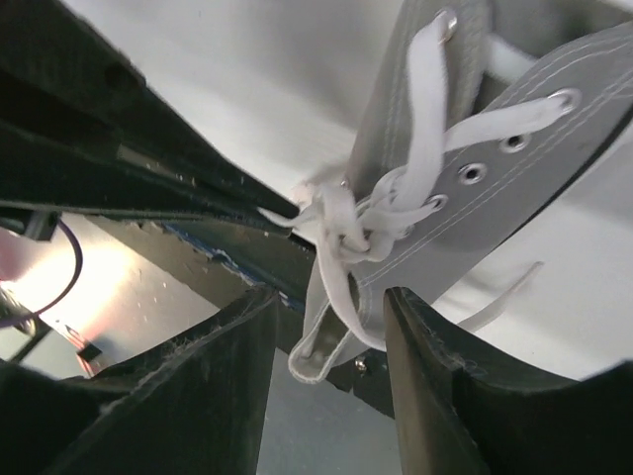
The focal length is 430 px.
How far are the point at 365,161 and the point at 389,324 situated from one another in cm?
6.8

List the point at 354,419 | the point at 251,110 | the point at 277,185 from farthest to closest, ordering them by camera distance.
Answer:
the point at 354,419 → the point at 277,185 → the point at 251,110

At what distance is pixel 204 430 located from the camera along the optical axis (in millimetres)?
73

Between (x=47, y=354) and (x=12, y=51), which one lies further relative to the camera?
(x=47, y=354)

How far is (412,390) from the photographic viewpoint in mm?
96

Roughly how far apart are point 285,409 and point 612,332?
0.34m

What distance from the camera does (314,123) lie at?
0.749 feet

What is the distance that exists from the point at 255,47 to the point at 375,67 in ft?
0.23

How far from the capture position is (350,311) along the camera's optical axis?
0.18m

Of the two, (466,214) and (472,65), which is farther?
(466,214)

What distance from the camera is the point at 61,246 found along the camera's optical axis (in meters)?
0.57

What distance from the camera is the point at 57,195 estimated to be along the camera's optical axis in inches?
4.55

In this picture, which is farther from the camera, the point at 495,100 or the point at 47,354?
the point at 47,354

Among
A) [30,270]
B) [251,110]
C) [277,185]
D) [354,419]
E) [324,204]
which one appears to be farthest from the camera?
[30,270]

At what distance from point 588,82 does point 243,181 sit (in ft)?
0.36

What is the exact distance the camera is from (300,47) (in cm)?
20.8

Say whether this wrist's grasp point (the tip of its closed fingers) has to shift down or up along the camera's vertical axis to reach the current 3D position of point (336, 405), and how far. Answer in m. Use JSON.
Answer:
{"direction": "down", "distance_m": 0.135}

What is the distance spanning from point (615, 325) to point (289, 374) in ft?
0.94

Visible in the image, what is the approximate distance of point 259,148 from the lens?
0.862 ft

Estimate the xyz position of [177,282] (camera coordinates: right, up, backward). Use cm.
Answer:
(-13.5, -4.4, -42.2)

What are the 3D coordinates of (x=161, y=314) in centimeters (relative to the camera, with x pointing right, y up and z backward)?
(-17.6, -8.8, -49.6)

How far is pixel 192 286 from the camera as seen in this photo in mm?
409

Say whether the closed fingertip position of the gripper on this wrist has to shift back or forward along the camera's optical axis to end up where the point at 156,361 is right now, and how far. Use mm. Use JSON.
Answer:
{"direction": "back", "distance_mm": 71}

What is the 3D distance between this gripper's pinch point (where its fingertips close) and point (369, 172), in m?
0.05

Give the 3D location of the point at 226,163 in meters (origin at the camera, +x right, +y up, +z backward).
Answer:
(-0.030, 0.025, -0.147)

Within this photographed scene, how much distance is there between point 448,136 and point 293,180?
143 mm

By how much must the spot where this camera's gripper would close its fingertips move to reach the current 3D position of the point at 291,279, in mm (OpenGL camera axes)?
(-23, -13, -168)
